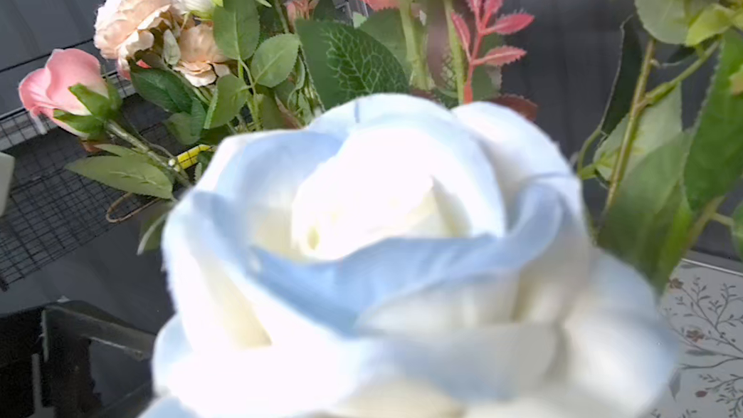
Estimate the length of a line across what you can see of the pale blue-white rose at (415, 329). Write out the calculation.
Physical span ≈ 7.2 cm
Edges: (163, 239), (645, 411)
Span in pixels = √((645 − 163)² + (411 − 239)²) = 512 px
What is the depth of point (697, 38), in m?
0.163
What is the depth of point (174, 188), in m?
0.367
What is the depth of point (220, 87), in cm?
39.3
